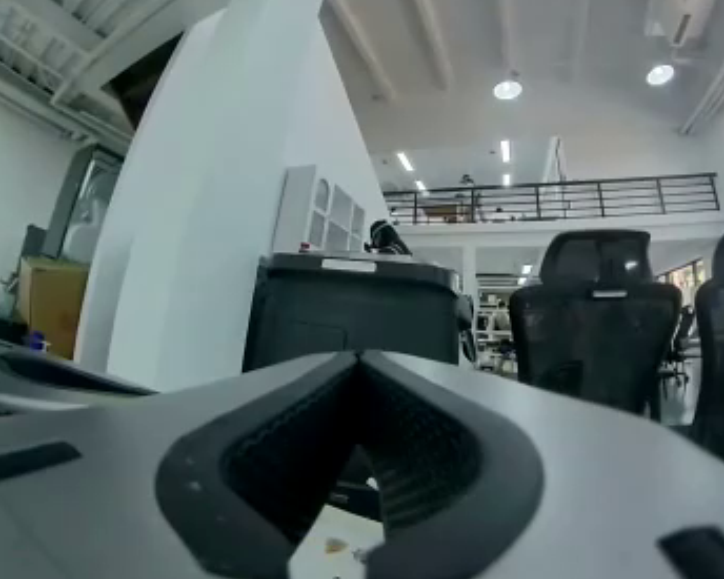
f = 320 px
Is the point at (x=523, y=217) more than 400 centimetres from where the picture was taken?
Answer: Yes
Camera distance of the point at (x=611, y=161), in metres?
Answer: 4.530 metres
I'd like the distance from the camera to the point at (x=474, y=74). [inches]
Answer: 196.1 inches
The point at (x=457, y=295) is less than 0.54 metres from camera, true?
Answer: No
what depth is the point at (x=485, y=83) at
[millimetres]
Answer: 5122 millimetres
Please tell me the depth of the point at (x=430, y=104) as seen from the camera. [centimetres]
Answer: 569.8 centimetres
